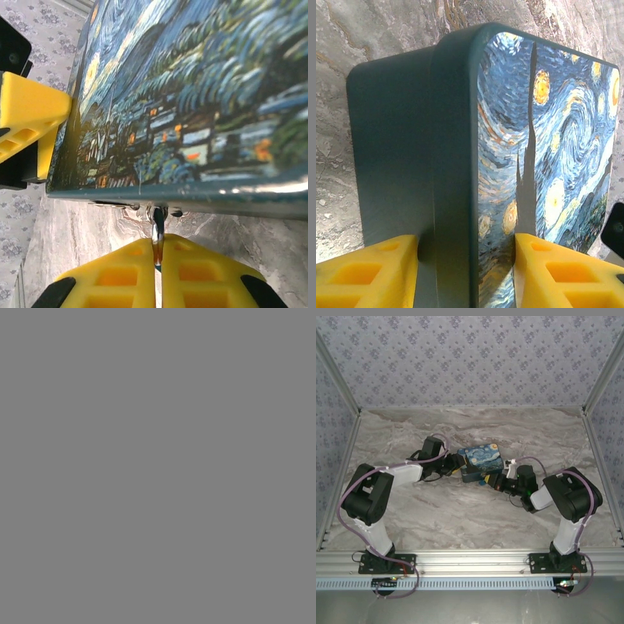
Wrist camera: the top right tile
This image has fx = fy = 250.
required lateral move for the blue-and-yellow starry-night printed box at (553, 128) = right
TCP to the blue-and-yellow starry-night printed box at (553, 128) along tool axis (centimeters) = 2.8
